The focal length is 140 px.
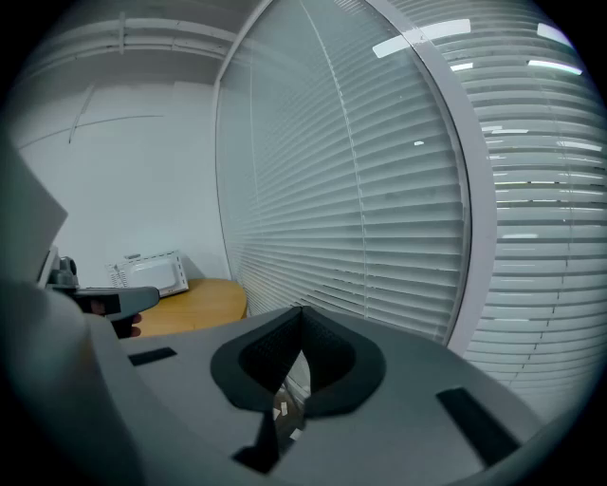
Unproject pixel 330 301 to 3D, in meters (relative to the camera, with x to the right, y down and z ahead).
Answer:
(0.053, 0.130, 0.290)

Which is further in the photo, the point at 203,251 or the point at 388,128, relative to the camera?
the point at 203,251

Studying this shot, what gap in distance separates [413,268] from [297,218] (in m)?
0.242

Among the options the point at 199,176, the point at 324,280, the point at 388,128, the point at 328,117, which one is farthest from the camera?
the point at 199,176

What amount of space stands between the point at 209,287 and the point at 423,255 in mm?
919

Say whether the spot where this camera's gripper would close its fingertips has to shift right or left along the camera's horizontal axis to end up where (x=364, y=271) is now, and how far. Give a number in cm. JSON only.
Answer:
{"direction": "right", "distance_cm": 10.3}

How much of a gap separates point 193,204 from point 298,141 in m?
0.874

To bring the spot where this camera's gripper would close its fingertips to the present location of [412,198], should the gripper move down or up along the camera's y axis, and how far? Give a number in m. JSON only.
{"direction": "up", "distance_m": 0.105}

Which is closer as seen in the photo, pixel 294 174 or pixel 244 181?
pixel 294 174

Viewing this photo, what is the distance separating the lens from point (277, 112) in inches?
11.76

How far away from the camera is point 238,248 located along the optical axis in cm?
68.9

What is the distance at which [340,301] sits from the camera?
271mm

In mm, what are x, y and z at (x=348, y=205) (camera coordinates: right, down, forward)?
(69, -57, 222)

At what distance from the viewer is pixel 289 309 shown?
0.097 metres

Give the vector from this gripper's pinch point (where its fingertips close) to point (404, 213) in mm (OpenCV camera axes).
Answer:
(135, -89, 56)

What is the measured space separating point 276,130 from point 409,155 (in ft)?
1.062

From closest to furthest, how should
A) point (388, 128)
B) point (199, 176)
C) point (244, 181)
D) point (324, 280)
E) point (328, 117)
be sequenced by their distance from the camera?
point (388, 128)
point (328, 117)
point (324, 280)
point (244, 181)
point (199, 176)

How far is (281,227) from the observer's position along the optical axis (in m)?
0.377

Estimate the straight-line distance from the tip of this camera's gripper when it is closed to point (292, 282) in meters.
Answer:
0.288

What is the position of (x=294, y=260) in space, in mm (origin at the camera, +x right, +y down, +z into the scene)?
(-28, 51, 361)

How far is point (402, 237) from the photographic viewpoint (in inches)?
6.69

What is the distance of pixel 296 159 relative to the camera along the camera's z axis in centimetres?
28.7

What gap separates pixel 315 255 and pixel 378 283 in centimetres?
13.9

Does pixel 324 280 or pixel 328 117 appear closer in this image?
pixel 328 117

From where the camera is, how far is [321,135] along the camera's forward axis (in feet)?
0.741

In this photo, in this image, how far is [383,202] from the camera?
18.0 cm

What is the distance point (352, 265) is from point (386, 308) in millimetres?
90
